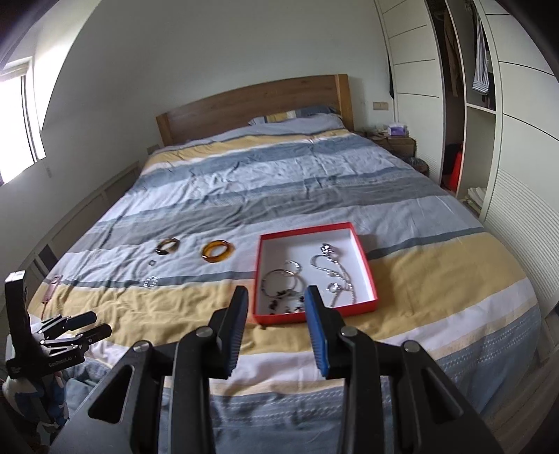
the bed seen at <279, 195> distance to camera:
71 cm
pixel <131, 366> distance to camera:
5 cm
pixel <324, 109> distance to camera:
160 cm
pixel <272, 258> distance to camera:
47 cm
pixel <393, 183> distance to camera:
65 cm
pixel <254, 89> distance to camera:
157 cm
